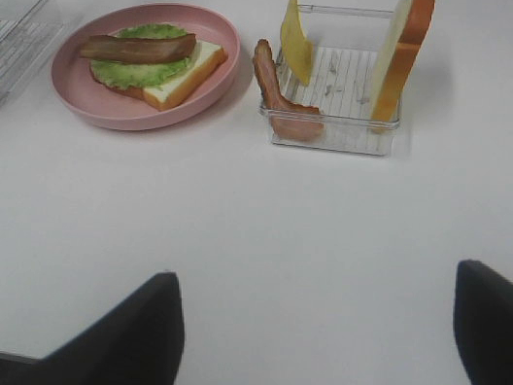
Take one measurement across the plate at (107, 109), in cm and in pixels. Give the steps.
Real span ≈ 19.9 cm
Edges: (51, 67), (237, 67)
Span in pixels = 237 - 51 = 186 px
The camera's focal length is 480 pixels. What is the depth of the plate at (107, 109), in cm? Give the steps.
Distance = focal length · real span / span in pixels = 480 · 19.9 / 186 = 51.4 cm
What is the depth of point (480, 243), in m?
0.412
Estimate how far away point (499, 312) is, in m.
0.096
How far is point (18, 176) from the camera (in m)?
0.465
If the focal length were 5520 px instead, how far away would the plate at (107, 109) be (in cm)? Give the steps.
Distance = focal length · real span / span in pixels = 5520 · 19.9 / 186 = 590.6 cm
